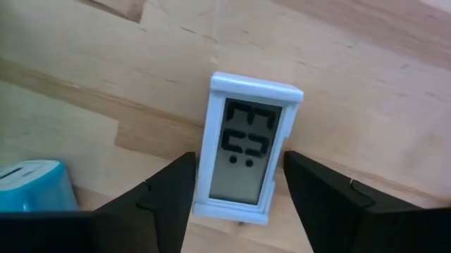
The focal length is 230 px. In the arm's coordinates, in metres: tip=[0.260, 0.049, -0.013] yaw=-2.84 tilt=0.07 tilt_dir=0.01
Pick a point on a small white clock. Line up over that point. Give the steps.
Small white clock: at (243, 150)
Where the gripper would land: (246, 164)
Error right in the picture ≈ -0.002 m
Error up in the picture ≈ 0.012 m
Picture right, in the arm's axes = (cos(yaw), sin(yaw)) = (cos(-2.84), sin(-2.84)) = (-0.955, -0.297)
Picture up, in the arm's axes = (-sin(yaw), cos(yaw)) = (0.297, -0.955)
Move = error right * picture right + error up * picture up = -0.002 * (-0.955, -0.297) + 0.012 * (0.297, -0.955) = (0.005, -0.011) m
Goal = tip + move = (0.260, 0.049) + (0.005, -0.011) = (0.265, 0.038) m
Length of the move = sqrt(0.005^2 + (-0.011)^2) = 0.012 m
Lined up before the move (within 0.02 m)? 0.012 < 0.02, so yes
